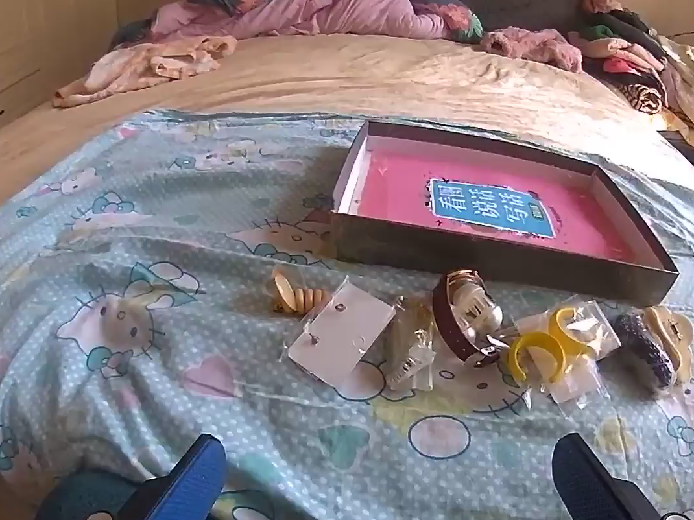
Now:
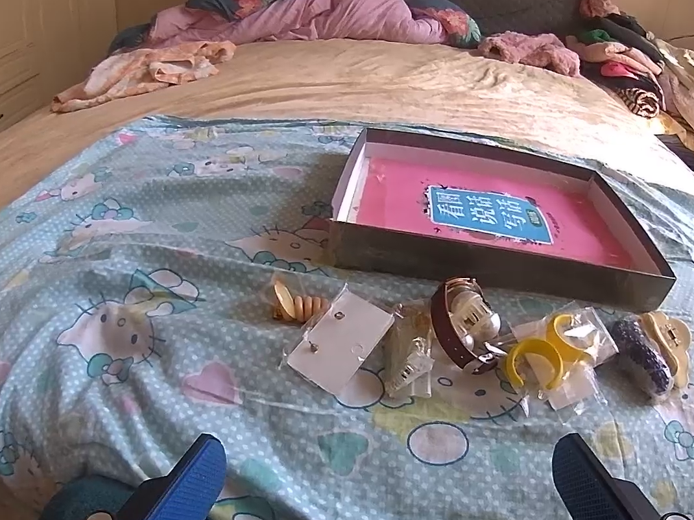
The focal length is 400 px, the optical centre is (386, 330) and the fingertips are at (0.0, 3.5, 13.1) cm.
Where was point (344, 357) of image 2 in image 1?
[345, 349]
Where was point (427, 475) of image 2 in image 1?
[429, 469]
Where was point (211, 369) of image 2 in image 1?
[210, 362]
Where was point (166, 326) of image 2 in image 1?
[166, 319]
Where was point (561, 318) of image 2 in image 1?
[563, 312]
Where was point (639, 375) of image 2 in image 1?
[641, 369]
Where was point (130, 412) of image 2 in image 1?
[129, 406]
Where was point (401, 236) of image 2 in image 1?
[403, 229]
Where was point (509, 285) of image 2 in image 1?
[511, 278]
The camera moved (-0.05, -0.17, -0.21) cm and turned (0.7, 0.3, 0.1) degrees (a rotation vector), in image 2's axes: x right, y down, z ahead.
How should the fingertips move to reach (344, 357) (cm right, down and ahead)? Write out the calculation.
Same point in image 1: (345, 349)
Lens distortion: small
With the camera's turn undone = (345, 349) rotated by (-0.7, -0.3, -0.1) degrees = (343, 354)
Disparity in y = 354 - 357 = -3 px, too small to triangulate
Depth by eye ≈ 24.2 cm
Right of the camera = (x - centre x) · depth / focal length = (344 - 386) · 24.2 / 400 = -2.5 cm
Down from the camera = (y - centre y) · depth / focal length = (357 - 330) · 24.2 / 400 = 1.6 cm
From the fingertips = (right, down, depth) - fingertips = (-2.5, 1.6, 24.2) - (0.0, 3.5, 13.1) = (-2.5, -1.9, 11.1) cm
Between the fingers? no
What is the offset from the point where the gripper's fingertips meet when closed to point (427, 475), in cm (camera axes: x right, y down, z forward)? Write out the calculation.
Same point in image 1: (429, 469)
Lens distortion: small
With the camera's turn undone = (429, 469) rotated by (-0.7, -0.3, -0.1) degrees = (427, 474)
Disparity in y = 474 - 475 = -1 px, too small to triangulate
Depth by eye ≈ 21.3 cm
Right of the camera ≈ 2.3 cm
Down from the camera ≈ 8.1 cm
From the fingertips = (right, down, depth) - fingertips = (2.3, 8.1, 21.3) - (0.0, 3.5, 13.1) = (2.3, 4.6, 8.2) cm
Between the fingers? no
